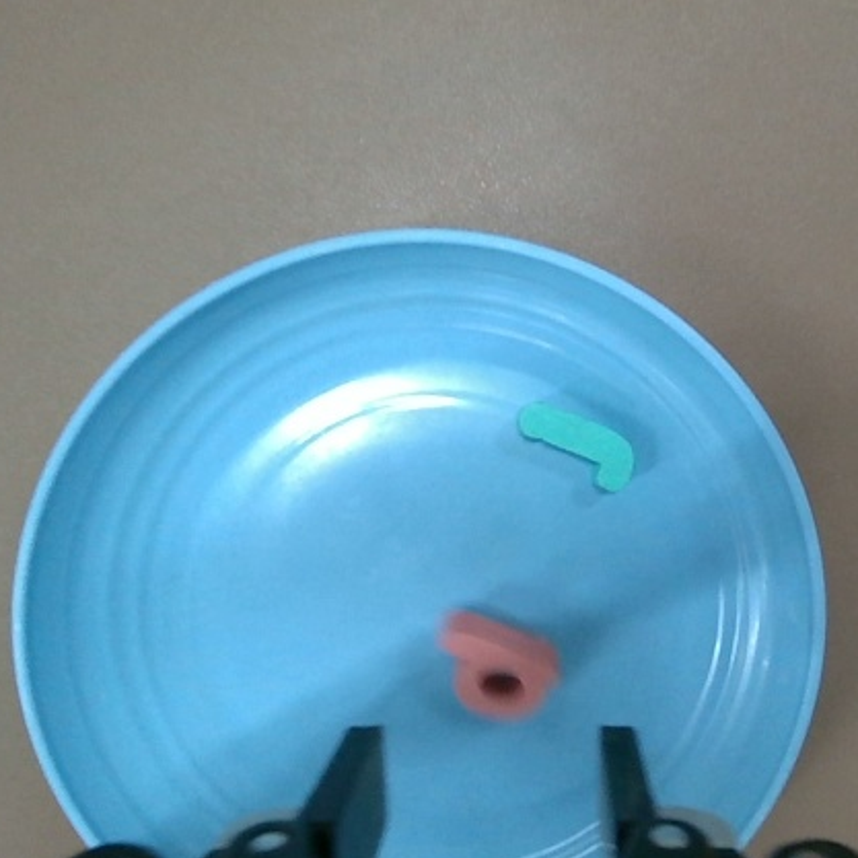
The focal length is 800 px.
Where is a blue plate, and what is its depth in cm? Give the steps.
Pixel: (301, 474)
Edges: (61, 440), (801, 740)
Size in the image = √((801 - 61)² + (740 - 440)²) = 798 px
Actual size ≈ 19.5 cm
Depth = focal length · actual size / size in the image = 800 · 19.5 / 798 = 19.5 cm
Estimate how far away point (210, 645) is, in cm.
21.0
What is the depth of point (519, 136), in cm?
20.8
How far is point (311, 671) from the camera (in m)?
0.214
